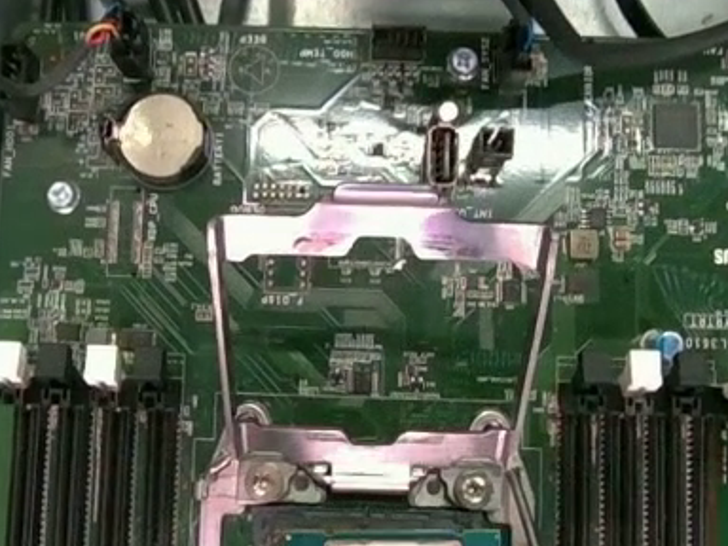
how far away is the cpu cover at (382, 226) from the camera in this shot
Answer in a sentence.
Seen from the camera, the cpu cover at (382, 226) lies at a depth of 13.0 cm.
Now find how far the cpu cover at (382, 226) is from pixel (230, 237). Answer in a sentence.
The direct distance between pixel (230, 237) and the cpu cover at (382, 226) works out to 2.7 cm.
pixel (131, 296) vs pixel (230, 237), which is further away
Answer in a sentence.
Of the two, pixel (131, 296) and pixel (230, 237), the farther is pixel (131, 296).
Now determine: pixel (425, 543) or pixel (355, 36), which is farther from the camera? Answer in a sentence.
Of pixel (425, 543) and pixel (355, 36), the one sitting further away is pixel (355, 36).
